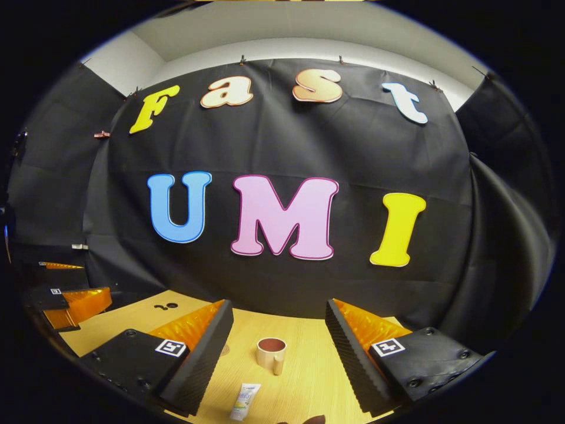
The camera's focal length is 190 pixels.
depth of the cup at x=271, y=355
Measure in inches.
12.6 in
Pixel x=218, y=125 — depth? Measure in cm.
66.4 cm
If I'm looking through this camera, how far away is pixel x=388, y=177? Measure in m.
0.594 m
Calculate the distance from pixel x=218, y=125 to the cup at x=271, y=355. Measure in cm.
88.5 cm
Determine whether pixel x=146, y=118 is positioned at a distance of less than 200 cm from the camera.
Yep
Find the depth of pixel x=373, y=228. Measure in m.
0.605 m
